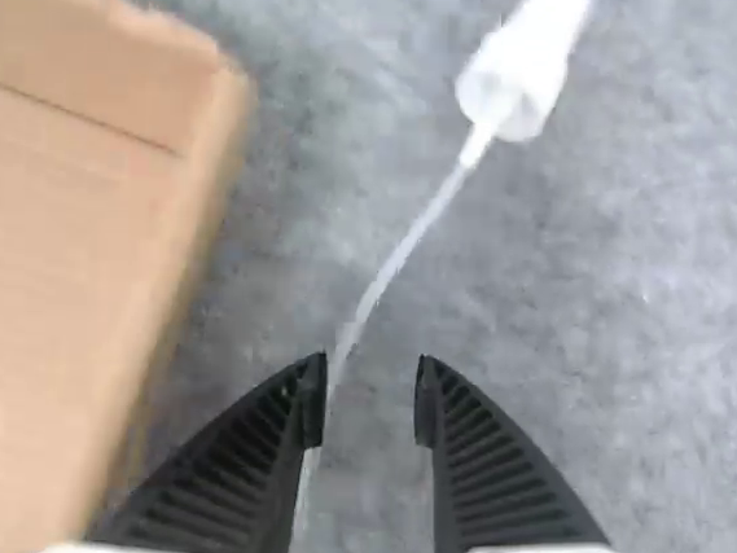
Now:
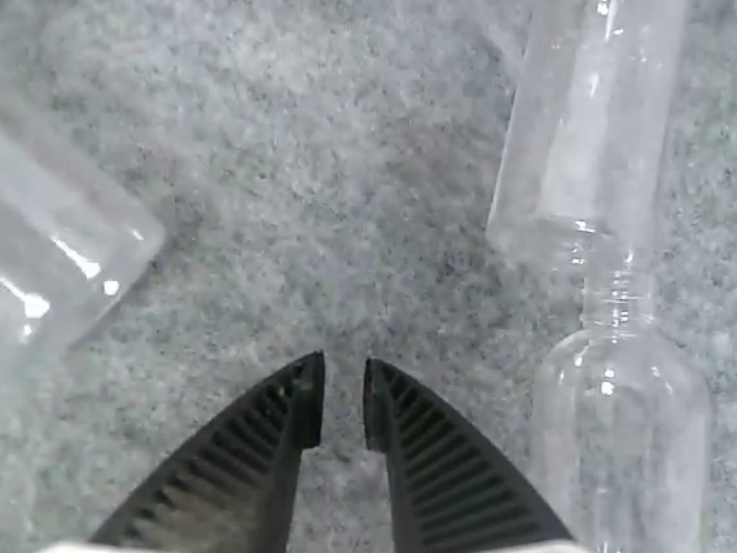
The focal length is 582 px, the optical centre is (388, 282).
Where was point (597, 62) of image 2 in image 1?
out of view
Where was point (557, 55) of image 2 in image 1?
out of view
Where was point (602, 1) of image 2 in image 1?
out of view
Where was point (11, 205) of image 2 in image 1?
out of view
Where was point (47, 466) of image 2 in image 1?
out of view
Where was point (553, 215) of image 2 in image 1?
out of view
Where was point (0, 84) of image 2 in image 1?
out of view
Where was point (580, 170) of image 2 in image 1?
out of view
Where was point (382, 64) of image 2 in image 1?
out of view
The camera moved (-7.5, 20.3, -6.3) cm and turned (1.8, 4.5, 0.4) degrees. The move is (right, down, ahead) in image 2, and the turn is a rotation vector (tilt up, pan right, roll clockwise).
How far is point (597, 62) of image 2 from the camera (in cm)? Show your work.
Match in image 1: out of view, so can't triangulate
Estimated depth ~ 18.7 cm
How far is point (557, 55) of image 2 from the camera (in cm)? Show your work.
Match in image 1: out of view, so can't triangulate
Estimated depth ~ 18.2 cm
